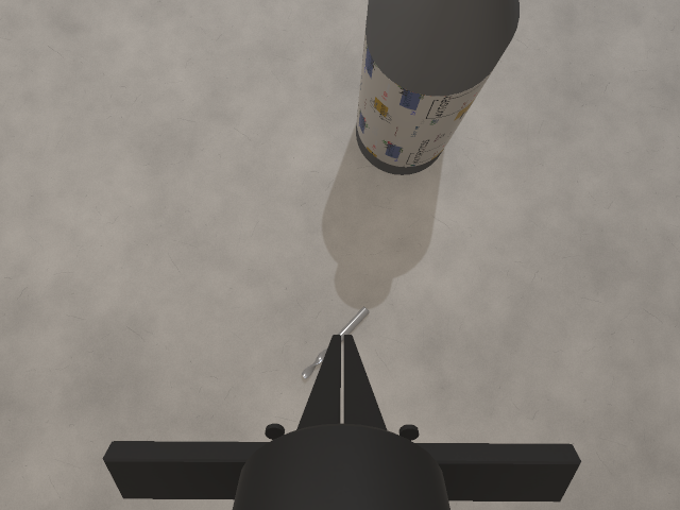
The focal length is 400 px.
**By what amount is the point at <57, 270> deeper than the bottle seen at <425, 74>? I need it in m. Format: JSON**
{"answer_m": 0.099}

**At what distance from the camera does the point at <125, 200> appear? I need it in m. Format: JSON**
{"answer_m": 0.273}

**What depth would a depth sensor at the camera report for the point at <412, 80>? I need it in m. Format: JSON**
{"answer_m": 0.172}

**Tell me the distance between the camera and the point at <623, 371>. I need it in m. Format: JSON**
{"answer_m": 0.257}

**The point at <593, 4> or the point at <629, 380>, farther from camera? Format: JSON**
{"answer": "point at <593, 4>"}

